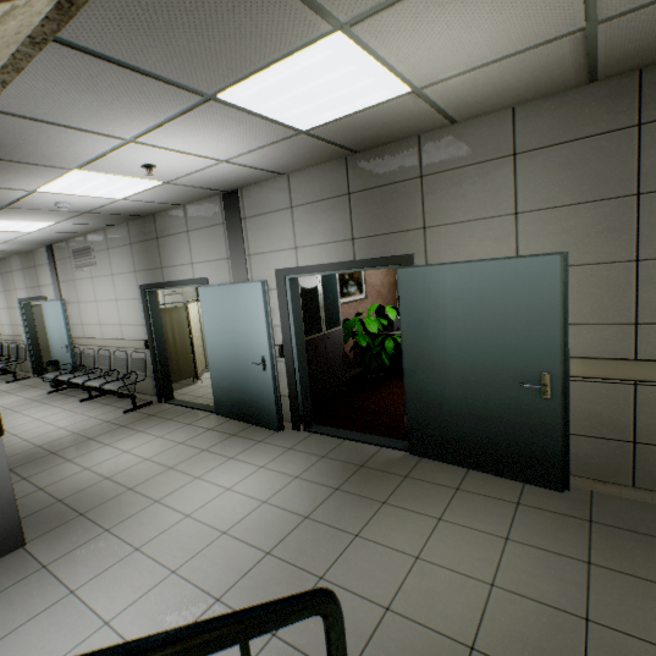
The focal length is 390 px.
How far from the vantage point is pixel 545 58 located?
8.33ft

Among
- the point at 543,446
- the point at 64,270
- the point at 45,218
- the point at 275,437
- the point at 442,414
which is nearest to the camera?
the point at 543,446

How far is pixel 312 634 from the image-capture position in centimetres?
229

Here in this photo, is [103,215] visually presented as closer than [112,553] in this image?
No

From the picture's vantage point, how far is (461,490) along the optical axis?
3640 millimetres

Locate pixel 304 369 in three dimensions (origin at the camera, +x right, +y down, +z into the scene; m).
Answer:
(-0.32, 0.56, 5.26)

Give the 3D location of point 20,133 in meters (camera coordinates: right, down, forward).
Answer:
(-2.22, -1.40, 2.72)

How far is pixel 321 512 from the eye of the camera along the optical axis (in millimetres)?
3458

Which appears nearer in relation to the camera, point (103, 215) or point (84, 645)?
point (84, 645)

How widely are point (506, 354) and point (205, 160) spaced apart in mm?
3371

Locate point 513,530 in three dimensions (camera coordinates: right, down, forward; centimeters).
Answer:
(142, 156, 306)

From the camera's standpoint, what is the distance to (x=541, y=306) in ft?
10.8

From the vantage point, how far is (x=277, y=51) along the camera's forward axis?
2102mm

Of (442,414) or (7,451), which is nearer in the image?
(442,414)

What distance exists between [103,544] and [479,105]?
4787 millimetres

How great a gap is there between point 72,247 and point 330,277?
580 centimetres

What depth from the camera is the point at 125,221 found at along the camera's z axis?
664cm

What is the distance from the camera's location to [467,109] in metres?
3.26

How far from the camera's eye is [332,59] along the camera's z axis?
224 centimetres

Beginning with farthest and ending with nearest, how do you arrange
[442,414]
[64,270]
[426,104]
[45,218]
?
[64,270]
[45,218]
[442,414]
[426,104]

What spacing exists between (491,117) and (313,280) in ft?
10.0

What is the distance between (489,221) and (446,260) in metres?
0.50

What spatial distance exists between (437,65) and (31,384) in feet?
37.2
